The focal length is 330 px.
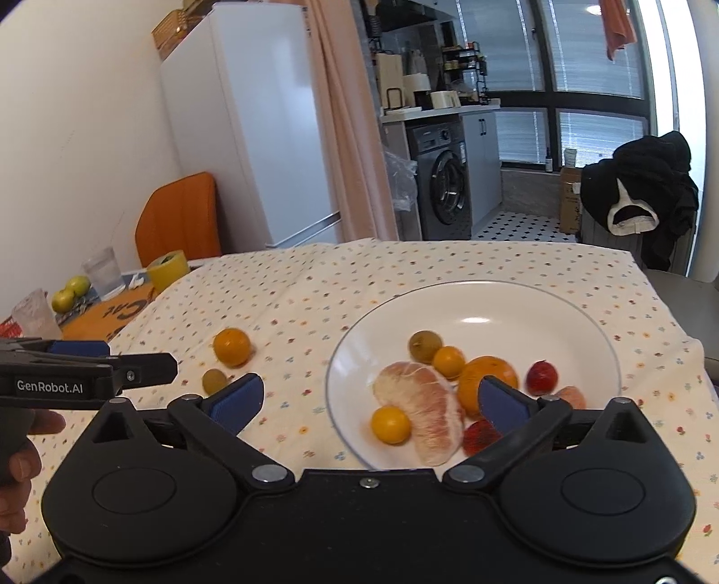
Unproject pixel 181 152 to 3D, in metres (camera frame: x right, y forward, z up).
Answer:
(-0.760, 1.111, 0.587)

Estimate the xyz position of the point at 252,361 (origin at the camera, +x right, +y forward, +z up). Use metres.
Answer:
(-0.116, 0.314, -0.064)

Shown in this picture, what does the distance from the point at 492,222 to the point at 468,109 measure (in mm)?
895

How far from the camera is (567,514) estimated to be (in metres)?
0.040

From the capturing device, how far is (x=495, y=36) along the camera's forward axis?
75.36 inches

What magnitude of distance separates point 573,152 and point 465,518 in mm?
2718

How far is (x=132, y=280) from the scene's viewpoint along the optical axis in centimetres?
59.0

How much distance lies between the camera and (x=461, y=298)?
0.954 feet

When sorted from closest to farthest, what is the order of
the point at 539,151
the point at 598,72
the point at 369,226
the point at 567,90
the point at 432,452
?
the point at 432,452
the point at 369,226
the point at 598,72
the point at 567,90
the point at 539,151

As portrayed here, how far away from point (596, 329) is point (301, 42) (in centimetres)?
122.9

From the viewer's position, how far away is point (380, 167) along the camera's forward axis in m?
1.250

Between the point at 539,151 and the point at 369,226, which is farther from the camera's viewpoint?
the point at 539,151

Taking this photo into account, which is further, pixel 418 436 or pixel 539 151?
pixel 539 151

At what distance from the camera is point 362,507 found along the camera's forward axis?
0.160 feet

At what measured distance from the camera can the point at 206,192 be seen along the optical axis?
3.282 feet

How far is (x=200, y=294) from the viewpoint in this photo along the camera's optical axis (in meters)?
0.470

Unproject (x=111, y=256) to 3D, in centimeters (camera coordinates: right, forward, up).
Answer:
(-56.3, 56.8, 8.8)

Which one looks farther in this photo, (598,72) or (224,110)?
(598,72)

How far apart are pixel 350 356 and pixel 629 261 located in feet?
1.276

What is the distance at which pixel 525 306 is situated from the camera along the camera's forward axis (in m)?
0.266

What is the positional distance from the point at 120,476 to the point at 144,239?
1.376 metres

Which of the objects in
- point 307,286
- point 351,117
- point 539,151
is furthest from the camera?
point 539,151

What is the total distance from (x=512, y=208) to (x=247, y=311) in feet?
8.553
